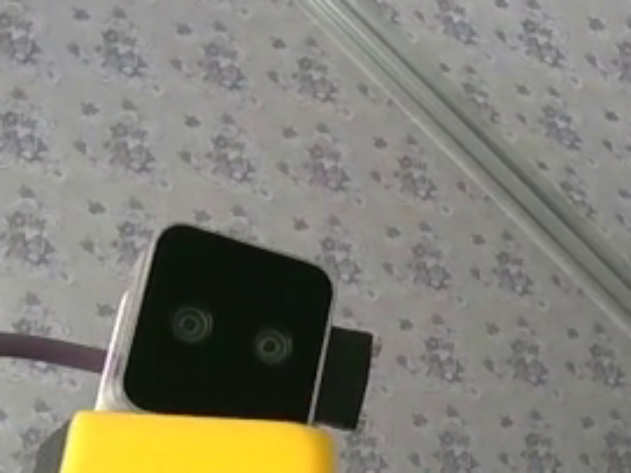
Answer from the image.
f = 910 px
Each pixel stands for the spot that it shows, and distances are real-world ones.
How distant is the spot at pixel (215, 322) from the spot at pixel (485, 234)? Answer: approximately 0.700 m
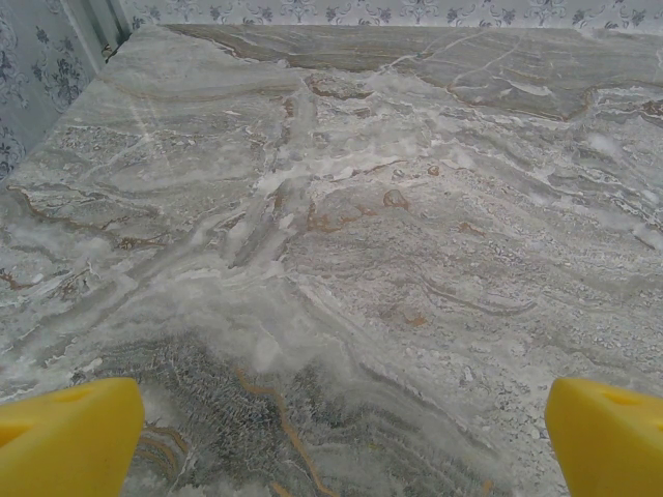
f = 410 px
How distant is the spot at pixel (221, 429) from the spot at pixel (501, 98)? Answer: approximately 0.273 m
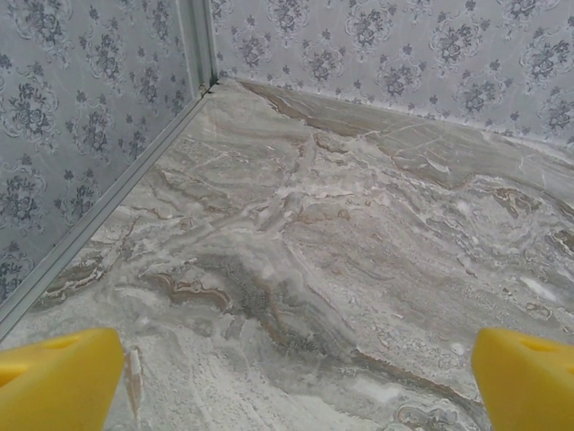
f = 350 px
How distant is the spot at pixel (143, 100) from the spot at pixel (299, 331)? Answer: approximately 0.383 m
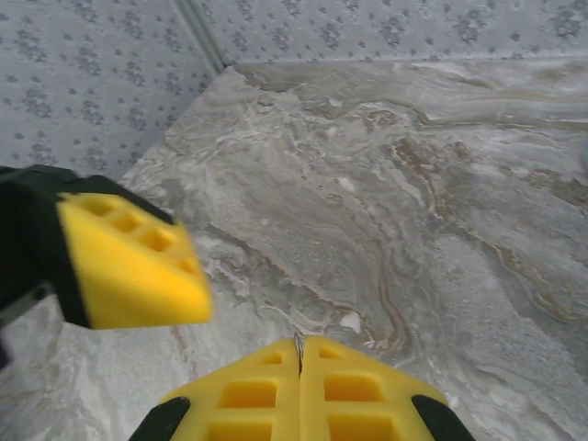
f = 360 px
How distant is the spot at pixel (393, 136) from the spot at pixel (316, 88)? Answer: approximately 0.201 m
